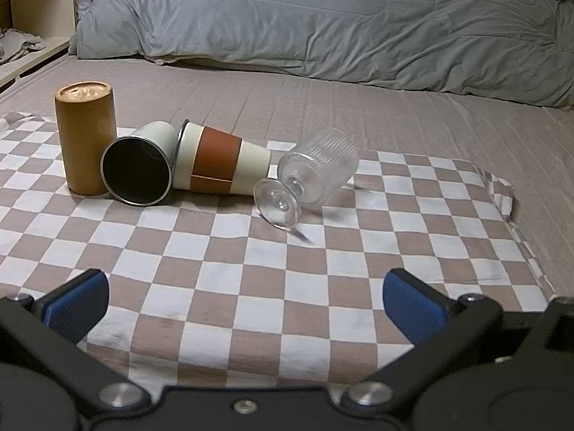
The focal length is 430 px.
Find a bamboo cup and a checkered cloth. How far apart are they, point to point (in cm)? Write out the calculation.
Bamboo cup: at (84, 136), depth ≈ 45.6 cm
Checkered cloth: at (241, 273), depth ≈ 39.5 cm
Gap in the image plane ≈ 22.3 cm
Depth gap = 45.6 − 39.5 = 6.1 cm
Distance = √(gap in the image plane² + depth gap²) = √(22.3² + 6.1²) = 23.1 cm
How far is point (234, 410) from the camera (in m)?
0.053
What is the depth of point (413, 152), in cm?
79.6
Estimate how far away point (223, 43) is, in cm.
111.1
